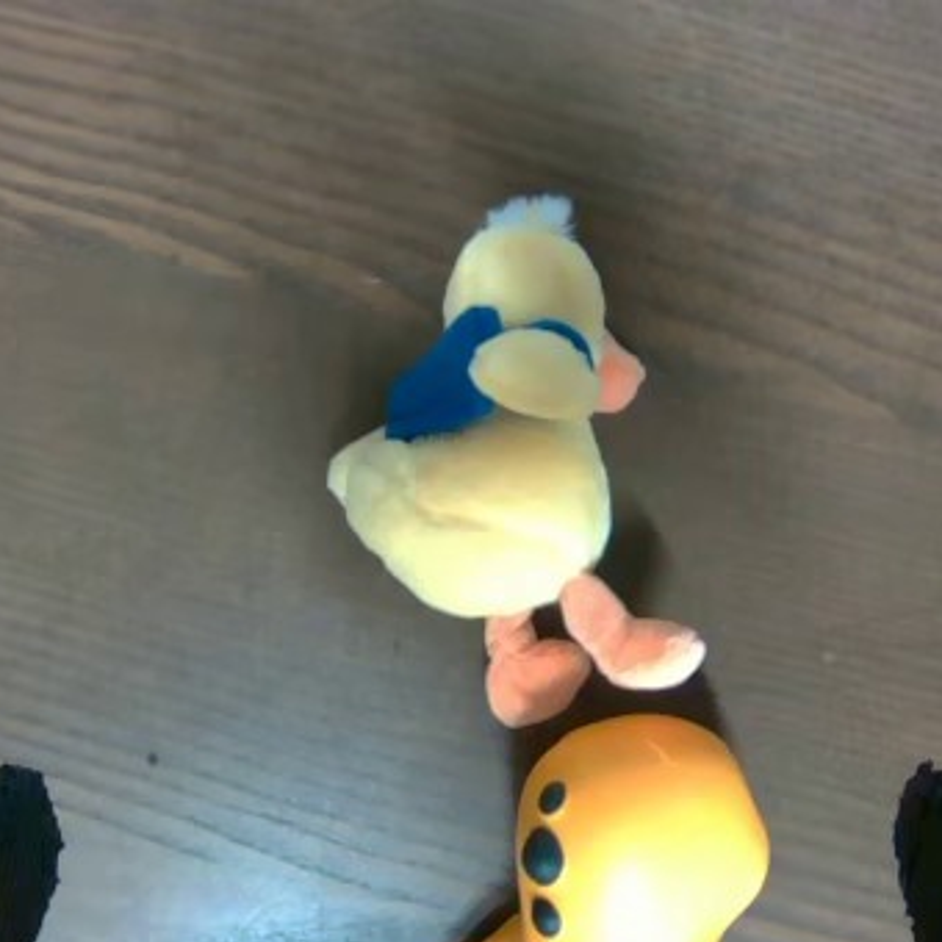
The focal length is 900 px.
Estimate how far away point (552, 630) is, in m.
0.281
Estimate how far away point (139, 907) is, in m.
0.266
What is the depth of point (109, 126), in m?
0.305
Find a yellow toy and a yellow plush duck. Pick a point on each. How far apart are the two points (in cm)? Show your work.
Yellow toy: at (641, 832), depth ≈ 22.0 cm
Yellow plush duck: at (469, 486), depth ≈ 22.8 cm
Offset across the image ≈ 9.5 cm
Depth offset = 22.8 − 22.0 = 0.8 cm
Total distance = √(offset across the image² + depth offset²) = √(9.5² + 0.8²) = 9.5 cm
